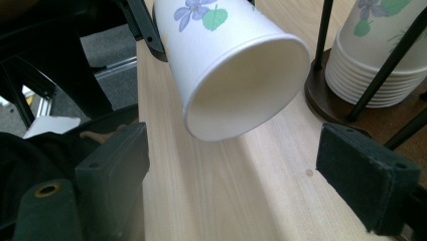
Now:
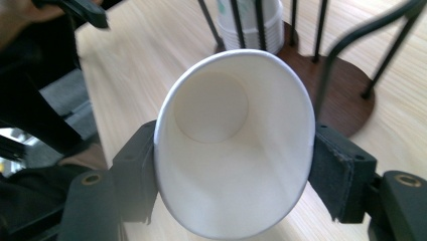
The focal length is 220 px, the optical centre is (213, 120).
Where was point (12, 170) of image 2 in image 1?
[40, 107]
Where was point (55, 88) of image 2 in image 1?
[97, 39]
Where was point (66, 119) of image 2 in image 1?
[98, 74]
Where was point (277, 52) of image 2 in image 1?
[397, 101]
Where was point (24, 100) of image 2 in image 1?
[67, 56]
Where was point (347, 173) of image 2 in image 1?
on the gripper
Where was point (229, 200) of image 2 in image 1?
out of view
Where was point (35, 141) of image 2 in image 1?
hidden
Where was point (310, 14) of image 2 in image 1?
out of view
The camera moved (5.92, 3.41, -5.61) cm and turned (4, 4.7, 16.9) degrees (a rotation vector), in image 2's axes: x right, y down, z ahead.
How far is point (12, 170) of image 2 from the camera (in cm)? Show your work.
In image 1: (40, 107)
Lens distortion: small
With the camera's turn undone = (40, 107) rotated by (-4, -4.7, -16.9) degrees = (14, 179)
Parallax in y = 179 - 170 = 9 px, too small to triangulate
Estimated depth ≈ 126.4 cm
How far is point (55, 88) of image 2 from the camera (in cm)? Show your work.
In image 1: (97, 39)
Lens distortion: small
With the camera's turn undone = (97, 39) rotated by (-4, -4.7, -16.9) degrees = (58, 93)
Parallax in y = 93 - 88 = 5 px, too small to triangulate
Estimated depth ≈ 152.7 cm
